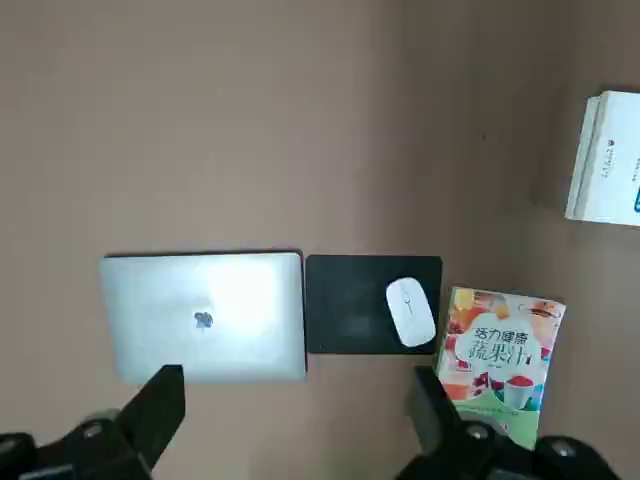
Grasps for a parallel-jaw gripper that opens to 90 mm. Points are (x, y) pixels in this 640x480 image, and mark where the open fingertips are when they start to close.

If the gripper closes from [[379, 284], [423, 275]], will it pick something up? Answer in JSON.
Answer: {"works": false, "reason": "off_balance"}

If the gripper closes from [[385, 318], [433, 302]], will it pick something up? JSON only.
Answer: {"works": true}

